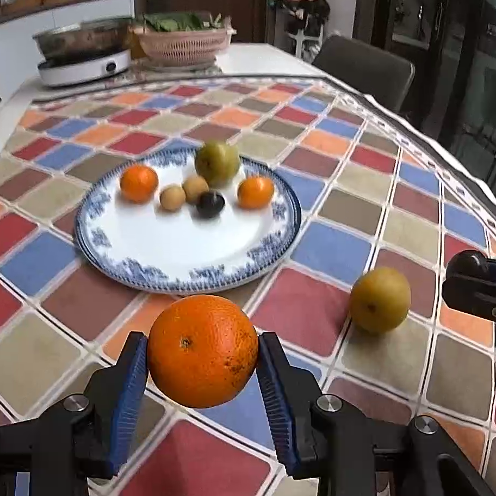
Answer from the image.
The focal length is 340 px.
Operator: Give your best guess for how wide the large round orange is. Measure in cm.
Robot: It measures about 4 cm.
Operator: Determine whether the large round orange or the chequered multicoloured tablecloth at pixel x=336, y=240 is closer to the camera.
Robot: Closer: the large round orange
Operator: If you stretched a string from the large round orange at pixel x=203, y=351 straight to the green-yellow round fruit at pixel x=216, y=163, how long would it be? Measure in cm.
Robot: ~27 cm
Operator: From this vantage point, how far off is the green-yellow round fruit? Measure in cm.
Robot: Its depth is about 34 cm.
